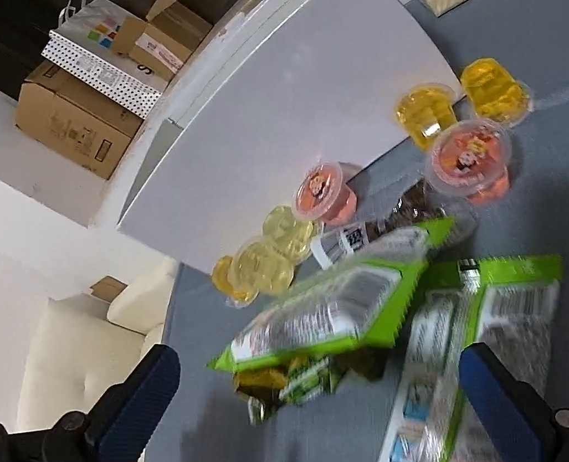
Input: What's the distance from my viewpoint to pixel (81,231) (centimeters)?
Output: approx. 90.1 cm
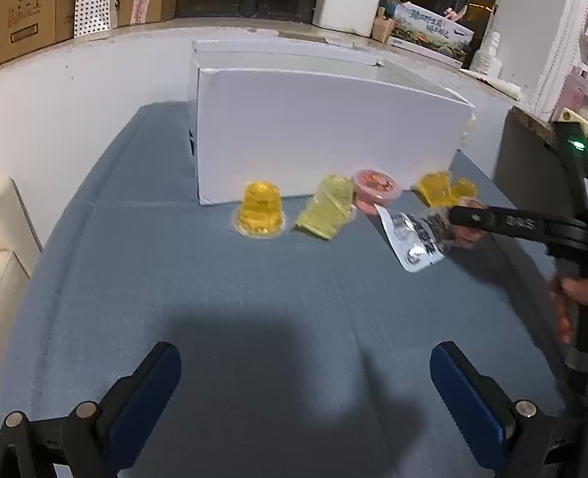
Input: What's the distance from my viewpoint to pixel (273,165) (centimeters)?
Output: approx. 25.2 cm
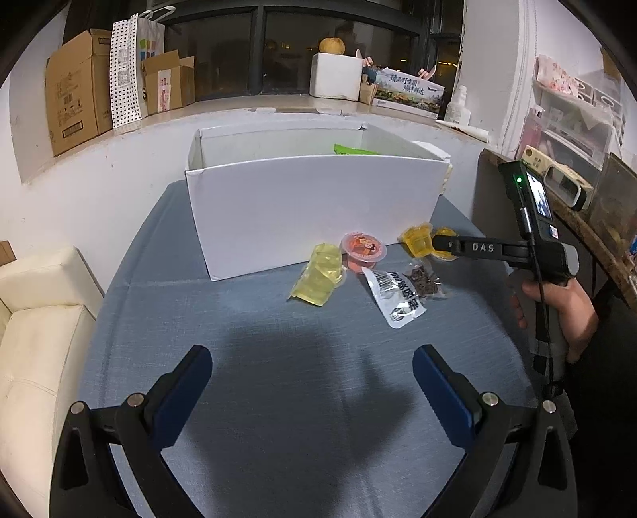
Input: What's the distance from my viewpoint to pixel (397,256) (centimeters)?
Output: approx. 28.8 cm
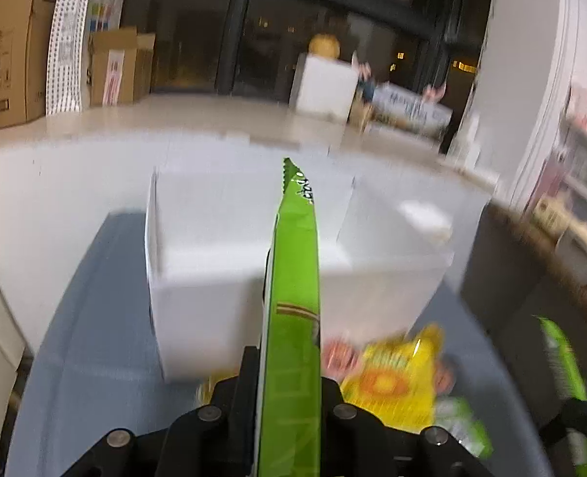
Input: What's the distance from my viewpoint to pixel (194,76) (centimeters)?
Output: approx. 84.8 cm
